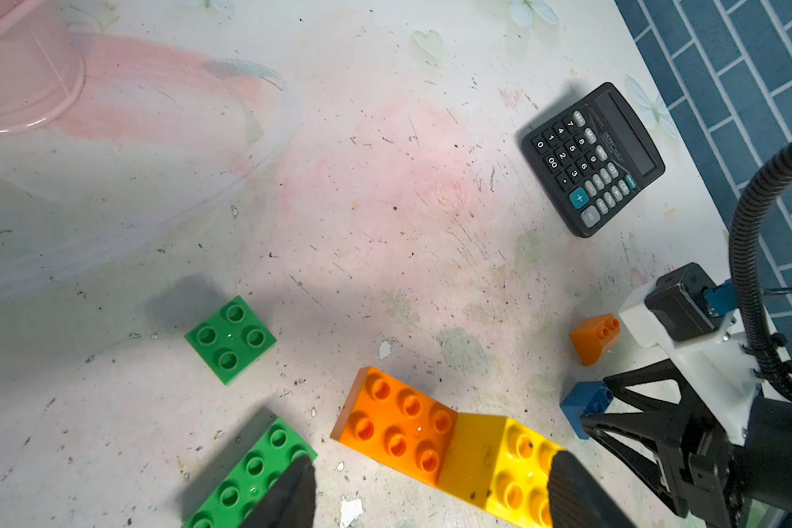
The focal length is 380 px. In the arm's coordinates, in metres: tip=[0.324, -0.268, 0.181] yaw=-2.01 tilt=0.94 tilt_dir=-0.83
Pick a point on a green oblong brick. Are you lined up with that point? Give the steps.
Green oblong brick: pixel (240, 484)
Spot straight below the gripper: (353, 437)
Error right in the picture ~ -0.036 m
Error up in the picture ~ -0.024 m
Picture right, in the arm's axes = (cos(yaw), sin(yaw)) = (cos(-2.01), sin(-2.01)) = (-0.425, -0.905)
Picture up, in the arm's axes = (-sin(yaw), cos(yaw)) = (0.905, -0.425)
Move = error right * picture right + error up * picture up = -0.036 * (-0.425, -0.905) + (-0.024) * (0.905, -0.425) = (-0.006, 0.043) m
New position = tip + move = (0.324, -0.268) + (-0.006, 0.043) = (0.318, -0.225) m
Length of the move = sqrt((-0.006)**2 + 0.043**2) = 0.043 m
Lined up (within 0.02 m)? 0.043 >= 0.02, so no
